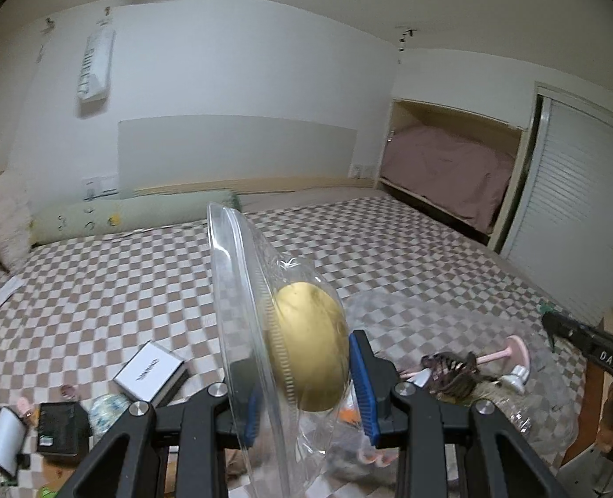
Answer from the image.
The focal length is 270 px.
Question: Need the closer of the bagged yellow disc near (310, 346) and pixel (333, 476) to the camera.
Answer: The bagged yellow disc near (310, 346).

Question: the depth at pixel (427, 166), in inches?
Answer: 50.9 in.

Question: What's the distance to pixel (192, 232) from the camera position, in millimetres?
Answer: 917 mm.

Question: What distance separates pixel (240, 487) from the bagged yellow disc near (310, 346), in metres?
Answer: 0.359 m.

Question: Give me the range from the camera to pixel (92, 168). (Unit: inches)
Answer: 31.2 in.

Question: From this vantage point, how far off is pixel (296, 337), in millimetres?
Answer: 95 mm.

